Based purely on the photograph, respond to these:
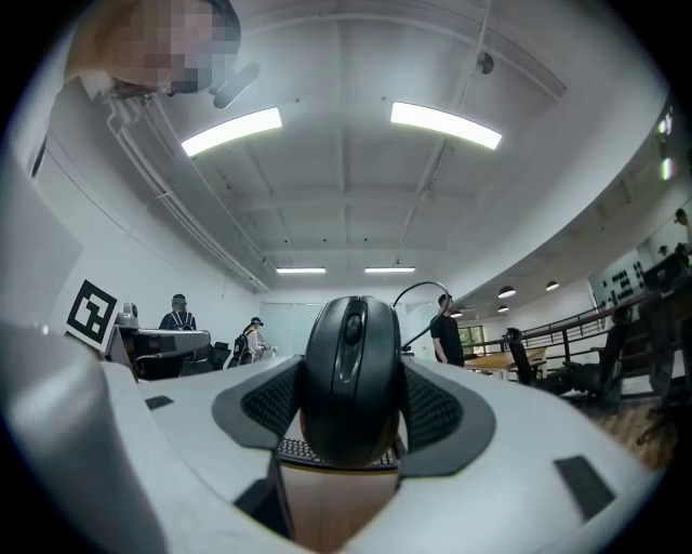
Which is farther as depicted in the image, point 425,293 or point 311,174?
point 425,293

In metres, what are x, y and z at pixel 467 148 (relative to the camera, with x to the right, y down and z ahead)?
(1.854, -2.039, 1.847)

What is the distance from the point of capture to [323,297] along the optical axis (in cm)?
474.2

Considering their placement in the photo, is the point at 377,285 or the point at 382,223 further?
the point at 377,285

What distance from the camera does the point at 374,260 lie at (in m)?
4.799

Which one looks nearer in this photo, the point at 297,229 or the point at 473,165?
the point at 473,165

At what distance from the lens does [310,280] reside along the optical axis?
4.977m

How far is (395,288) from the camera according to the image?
15.810 feet

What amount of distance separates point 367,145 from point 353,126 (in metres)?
0.365

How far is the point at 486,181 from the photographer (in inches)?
91.00

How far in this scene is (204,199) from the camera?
2.449m

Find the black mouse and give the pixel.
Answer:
(349,352)

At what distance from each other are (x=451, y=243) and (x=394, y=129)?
3075mm

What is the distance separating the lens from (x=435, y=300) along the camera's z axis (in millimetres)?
4611

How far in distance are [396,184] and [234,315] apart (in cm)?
476.0

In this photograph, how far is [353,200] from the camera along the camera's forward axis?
9.391 ft

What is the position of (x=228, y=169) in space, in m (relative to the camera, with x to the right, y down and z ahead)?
(-2.113, -1.883, 2.142)

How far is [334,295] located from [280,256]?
1975 mm
